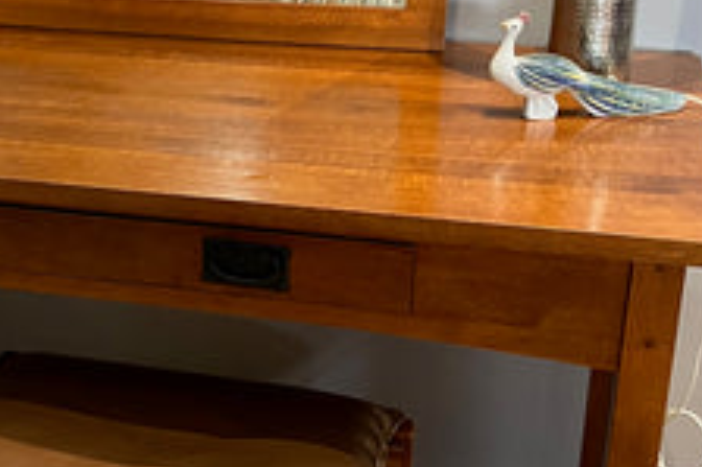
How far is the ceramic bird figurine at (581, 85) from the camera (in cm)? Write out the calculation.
Opposite edges: (502, 25), (682, 111)
Real size ≈ 20.3 cm
Size in pixels = √((682 − 502)² + (111 − 25)²) = 199 px
Focal length ≈ 1420 px
Depth = focal length × real size / size in pixels = 1420 × 20.3 / 199 = 144.9 cm
